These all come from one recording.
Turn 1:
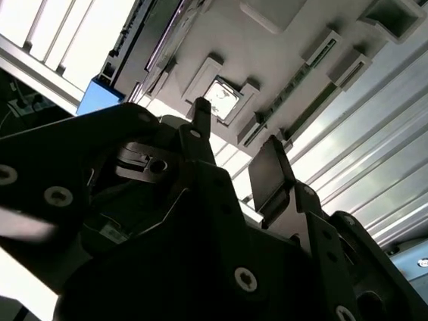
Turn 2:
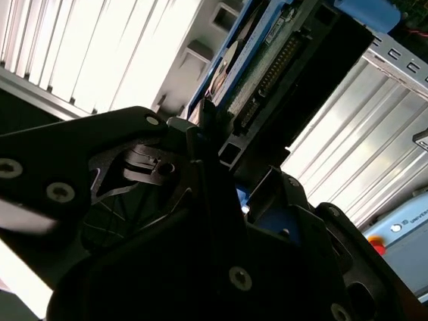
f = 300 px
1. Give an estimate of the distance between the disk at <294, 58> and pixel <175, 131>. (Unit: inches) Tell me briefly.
Approximately 2.2 inches.
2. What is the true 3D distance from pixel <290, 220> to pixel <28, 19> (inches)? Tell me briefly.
Straight line: 19.7 inches.
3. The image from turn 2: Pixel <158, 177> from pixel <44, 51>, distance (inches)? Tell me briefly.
Best guess: 17.9 inches.
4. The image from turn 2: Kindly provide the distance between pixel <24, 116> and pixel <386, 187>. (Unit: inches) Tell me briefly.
About 61.5 inches apart.
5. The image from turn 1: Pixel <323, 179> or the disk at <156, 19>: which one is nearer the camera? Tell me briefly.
I'd say the disk at <156, 19>.
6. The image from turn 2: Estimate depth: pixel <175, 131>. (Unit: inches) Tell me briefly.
4.8 inches.
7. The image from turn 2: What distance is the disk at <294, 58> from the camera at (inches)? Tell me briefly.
I'd say 4.6 inches.
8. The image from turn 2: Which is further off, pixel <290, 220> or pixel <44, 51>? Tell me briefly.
pixel <44, 51>
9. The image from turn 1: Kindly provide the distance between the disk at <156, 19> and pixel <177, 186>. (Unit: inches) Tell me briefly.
I'd say 3.8 inches.
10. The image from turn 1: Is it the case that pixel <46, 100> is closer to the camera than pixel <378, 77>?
no
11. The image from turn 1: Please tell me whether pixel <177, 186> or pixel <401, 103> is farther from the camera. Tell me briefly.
Pixel <401, 103> is the farther one.
